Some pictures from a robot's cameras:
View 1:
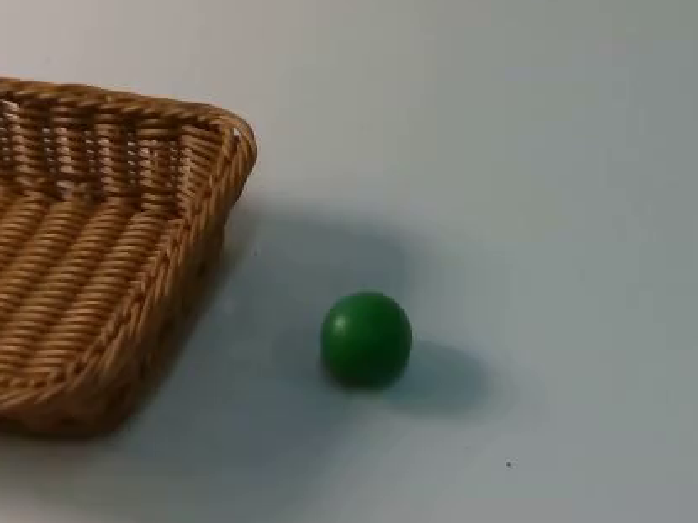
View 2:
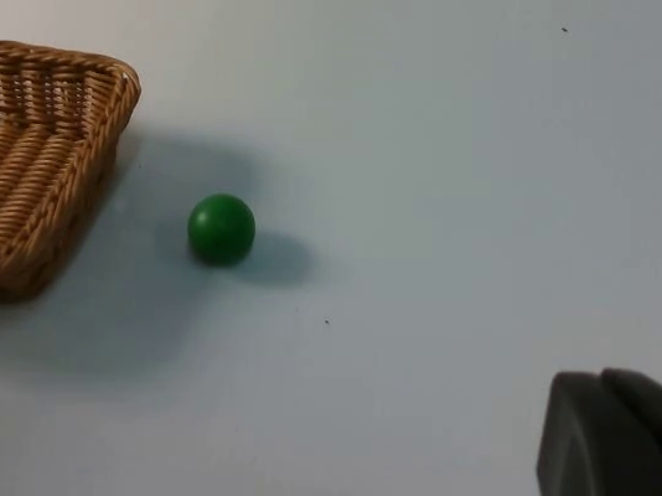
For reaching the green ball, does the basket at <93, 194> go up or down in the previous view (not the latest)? down
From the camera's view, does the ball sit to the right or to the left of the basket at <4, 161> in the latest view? right
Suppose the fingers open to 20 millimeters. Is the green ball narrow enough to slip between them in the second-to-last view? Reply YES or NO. NO.
